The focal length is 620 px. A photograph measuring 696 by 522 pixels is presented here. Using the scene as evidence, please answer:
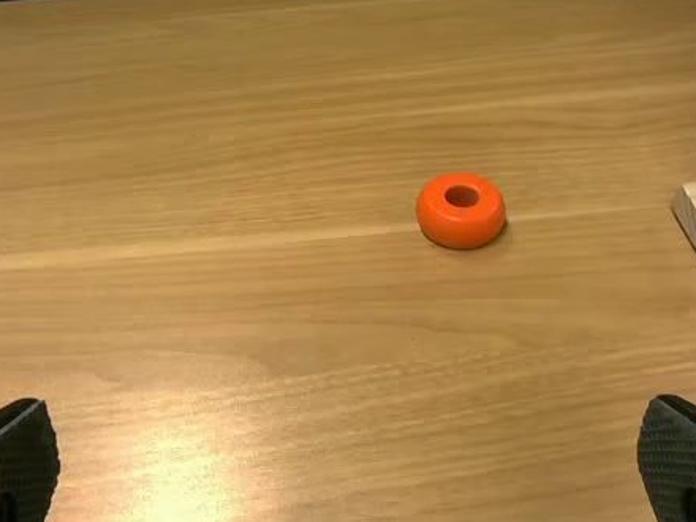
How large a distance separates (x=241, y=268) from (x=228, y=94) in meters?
0.168

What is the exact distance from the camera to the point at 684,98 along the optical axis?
0.394 meters

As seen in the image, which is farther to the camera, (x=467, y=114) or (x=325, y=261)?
(x=467, y=114)

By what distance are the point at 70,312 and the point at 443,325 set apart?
16.9 centimetres

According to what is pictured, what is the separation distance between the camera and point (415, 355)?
261 millimetres

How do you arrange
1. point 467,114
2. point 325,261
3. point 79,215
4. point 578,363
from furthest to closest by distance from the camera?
point 467,114 → point 79,215 → point 325,261 → point 578,363

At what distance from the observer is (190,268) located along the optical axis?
0.300m

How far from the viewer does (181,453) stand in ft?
0.764

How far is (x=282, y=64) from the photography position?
443 millimetres

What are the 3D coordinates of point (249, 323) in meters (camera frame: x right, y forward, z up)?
(-0.044, 0.276, -0.027)

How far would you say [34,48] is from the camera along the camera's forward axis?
1.561ft

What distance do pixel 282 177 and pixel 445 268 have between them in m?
0.110

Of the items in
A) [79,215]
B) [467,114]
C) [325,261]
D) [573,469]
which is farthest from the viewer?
[467,114]

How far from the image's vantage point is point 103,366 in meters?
0.261

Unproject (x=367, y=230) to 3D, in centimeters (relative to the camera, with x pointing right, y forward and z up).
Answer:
(1.0, 31.6, 1.6)

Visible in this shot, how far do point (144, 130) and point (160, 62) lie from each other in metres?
0.092

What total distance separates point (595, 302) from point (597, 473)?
0.268ft

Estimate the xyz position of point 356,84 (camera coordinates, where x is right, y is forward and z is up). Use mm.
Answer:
(6, 420, 121)

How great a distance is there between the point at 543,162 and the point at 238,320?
19.5 cm

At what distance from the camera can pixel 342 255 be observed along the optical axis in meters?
0.303

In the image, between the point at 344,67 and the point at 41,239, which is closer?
the point at 41,239

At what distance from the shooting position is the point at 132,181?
1.152ft

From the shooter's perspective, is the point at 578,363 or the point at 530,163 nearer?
the point at 578,363
